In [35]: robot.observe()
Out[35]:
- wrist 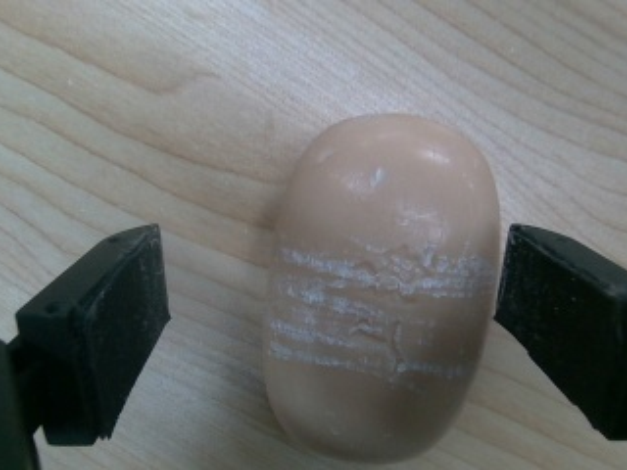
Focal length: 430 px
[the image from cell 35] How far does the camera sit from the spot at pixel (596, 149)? 12.3 cm
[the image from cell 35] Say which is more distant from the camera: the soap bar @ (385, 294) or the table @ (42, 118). the table
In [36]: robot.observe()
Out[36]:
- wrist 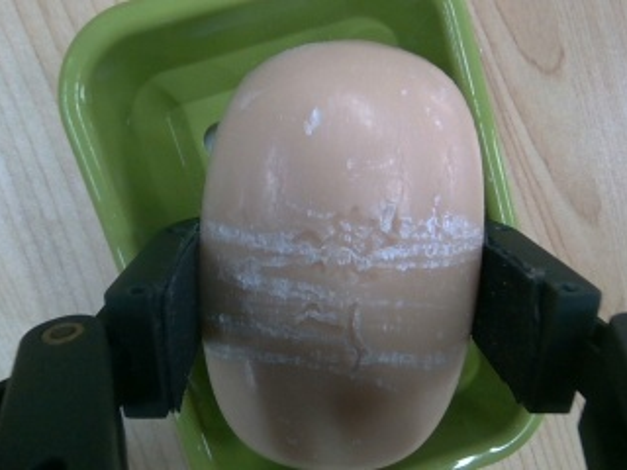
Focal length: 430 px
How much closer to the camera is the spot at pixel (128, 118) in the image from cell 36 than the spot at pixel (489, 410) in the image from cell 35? 3.2 cm
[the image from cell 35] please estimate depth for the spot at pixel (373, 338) 10.2 cm
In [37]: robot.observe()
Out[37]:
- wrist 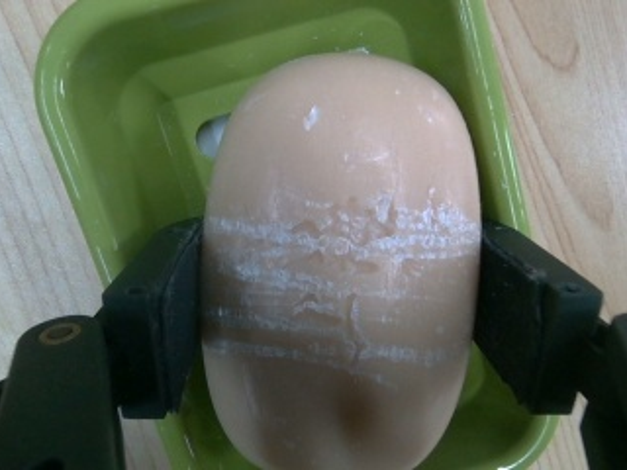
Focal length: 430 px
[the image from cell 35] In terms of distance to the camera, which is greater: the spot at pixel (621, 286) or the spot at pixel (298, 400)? the spot at pixel (298, 400)
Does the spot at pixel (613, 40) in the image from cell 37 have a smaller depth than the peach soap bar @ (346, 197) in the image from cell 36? no
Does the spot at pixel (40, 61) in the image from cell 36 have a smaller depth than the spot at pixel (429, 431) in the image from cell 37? no
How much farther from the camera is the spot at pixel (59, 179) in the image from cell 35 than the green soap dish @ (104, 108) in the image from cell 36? 2.9 cm
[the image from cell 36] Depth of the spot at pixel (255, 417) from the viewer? 8.5 cm
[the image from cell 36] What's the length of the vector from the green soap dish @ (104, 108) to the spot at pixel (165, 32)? 2.2 cm
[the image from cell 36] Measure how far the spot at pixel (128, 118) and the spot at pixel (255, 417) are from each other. 7.5 cm
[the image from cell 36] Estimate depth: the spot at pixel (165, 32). 9.4 cm
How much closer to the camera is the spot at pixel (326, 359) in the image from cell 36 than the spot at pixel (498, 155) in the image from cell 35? 4.5 cm
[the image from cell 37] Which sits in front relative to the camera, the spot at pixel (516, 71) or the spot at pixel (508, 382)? the spot at pixel (508, 382)
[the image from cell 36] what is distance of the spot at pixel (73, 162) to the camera 12.4 cm
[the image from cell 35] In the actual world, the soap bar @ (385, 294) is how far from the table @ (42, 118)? 10.8 cm
